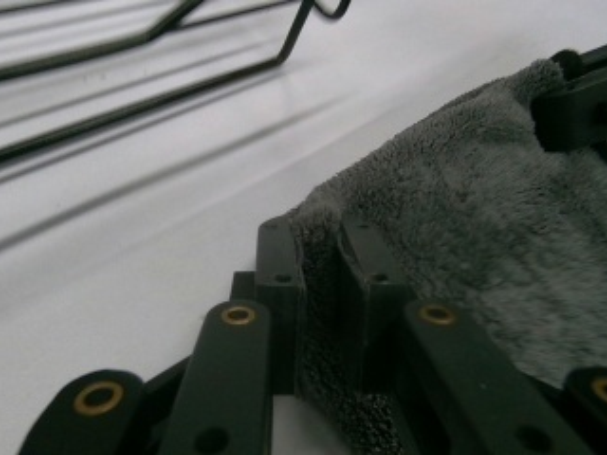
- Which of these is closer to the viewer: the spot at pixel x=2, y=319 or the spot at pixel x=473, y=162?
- The spot at pixel x=2, y=319
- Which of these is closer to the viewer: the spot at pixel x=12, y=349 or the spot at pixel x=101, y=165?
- The spot at pixel x=12, y=349
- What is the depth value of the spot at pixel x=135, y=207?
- About 12.1 centimeters
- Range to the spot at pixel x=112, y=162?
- About 12.5 centimeters
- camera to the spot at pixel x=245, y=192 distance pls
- About 13.7 centimeters
